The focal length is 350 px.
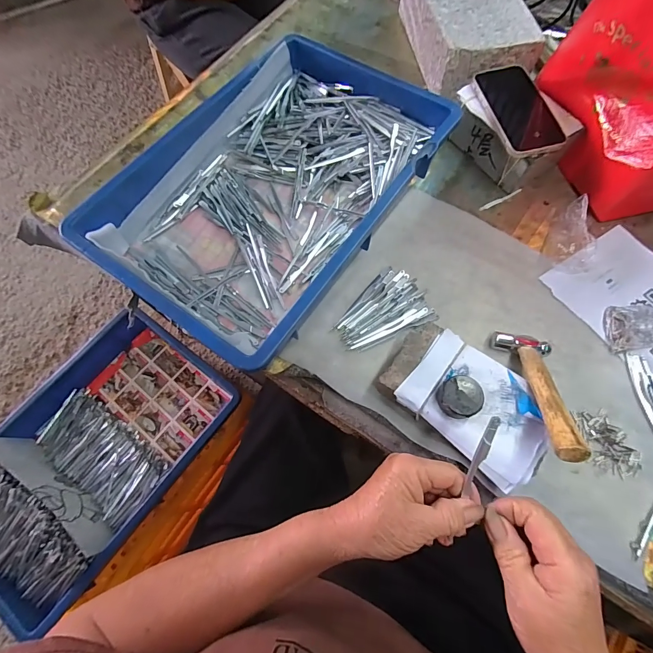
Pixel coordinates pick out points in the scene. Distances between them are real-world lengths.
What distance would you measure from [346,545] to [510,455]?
0.585 ft

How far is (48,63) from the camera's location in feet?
4.098

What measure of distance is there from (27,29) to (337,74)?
5.099ft

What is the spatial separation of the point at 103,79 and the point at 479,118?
1.395m

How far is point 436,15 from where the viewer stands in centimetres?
49.6

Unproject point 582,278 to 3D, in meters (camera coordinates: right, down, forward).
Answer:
(0.316, -0.060, 0.432)

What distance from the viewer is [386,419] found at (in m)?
0.367

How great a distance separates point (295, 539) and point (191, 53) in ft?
3.182

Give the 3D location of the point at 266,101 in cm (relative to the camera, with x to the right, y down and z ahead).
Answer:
(-8.6, -32.3, 50.2)

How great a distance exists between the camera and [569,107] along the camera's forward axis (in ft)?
1.483

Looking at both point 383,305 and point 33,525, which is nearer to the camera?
point 383,305

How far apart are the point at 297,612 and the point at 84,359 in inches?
22.27

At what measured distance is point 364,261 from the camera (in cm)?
45.0

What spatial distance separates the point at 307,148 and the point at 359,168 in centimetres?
8.6

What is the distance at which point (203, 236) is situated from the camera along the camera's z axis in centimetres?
46.0

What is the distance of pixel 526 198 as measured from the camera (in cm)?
47.9

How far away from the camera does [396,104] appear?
48.4cm

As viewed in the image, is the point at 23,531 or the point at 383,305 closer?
the point at 383,305

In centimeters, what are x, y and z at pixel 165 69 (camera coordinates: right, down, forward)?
(-47.4, -76.0, 103.5)

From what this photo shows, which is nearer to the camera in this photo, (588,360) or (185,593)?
(185,593)

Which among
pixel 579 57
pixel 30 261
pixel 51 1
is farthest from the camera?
pixel 51 1

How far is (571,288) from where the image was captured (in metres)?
0.429

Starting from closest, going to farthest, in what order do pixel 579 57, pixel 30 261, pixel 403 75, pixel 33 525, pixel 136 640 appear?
pixel 136 640
pixel 579 57
pixel 33 525
pixel 403 75
pixel 30 261
